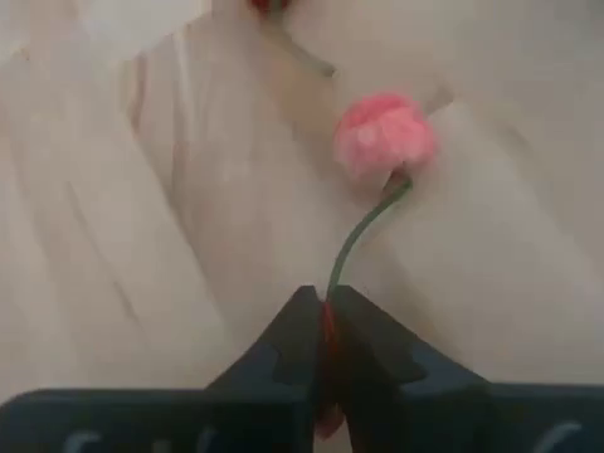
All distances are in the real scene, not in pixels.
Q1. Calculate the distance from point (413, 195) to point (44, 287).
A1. about 120 millimeters

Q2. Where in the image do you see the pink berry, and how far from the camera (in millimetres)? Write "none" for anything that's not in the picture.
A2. (385, 132), 103 millimeters

